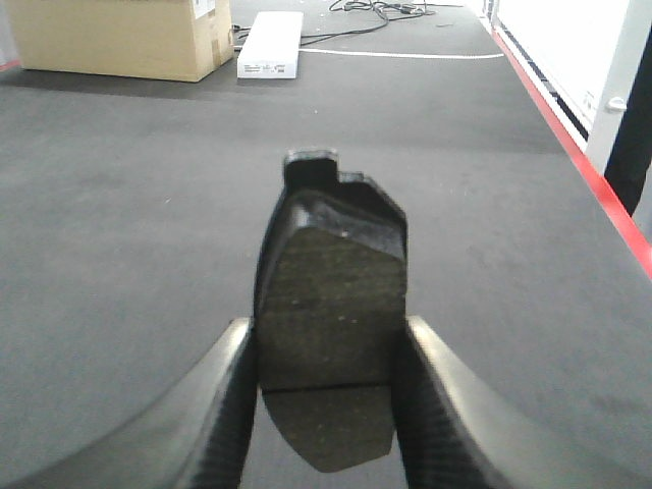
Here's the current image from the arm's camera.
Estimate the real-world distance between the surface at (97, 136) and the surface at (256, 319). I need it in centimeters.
Around 86.3 centimeters.
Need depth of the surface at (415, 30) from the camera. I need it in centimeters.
Approximately 159.8 centimeters.
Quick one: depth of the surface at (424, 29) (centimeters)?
Close to 161.4 centimeters.
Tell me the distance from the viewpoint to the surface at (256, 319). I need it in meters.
Its depth is about 0.119 meters.
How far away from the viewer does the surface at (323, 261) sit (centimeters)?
The depth is 11.0 centimeters.
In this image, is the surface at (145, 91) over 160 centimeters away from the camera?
no
